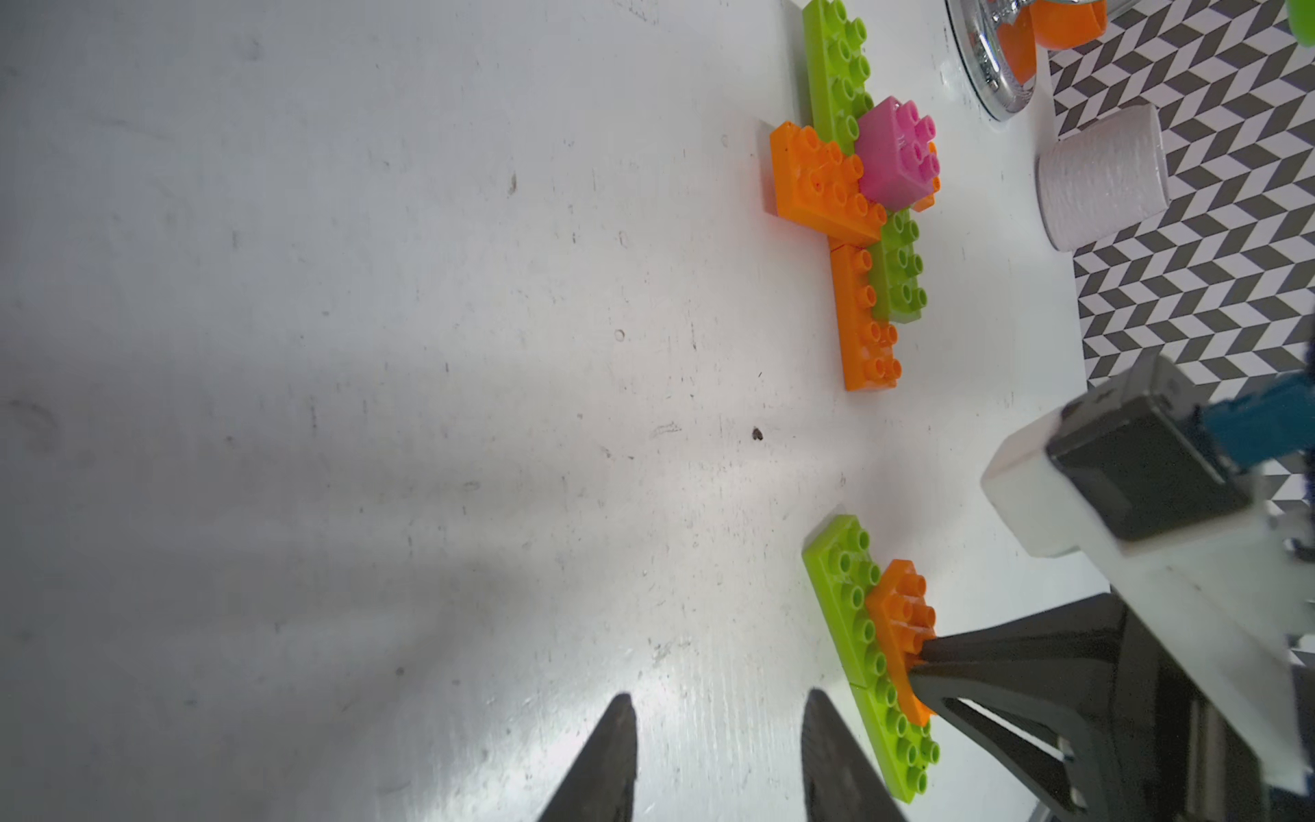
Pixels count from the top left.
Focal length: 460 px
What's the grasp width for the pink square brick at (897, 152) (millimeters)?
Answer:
34
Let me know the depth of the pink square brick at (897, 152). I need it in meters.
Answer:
0.200
